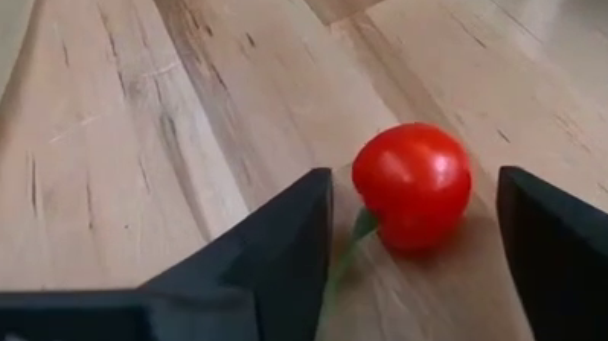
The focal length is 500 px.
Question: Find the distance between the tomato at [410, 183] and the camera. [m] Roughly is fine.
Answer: 0.10m

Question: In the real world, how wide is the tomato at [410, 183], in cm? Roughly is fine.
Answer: 2cm

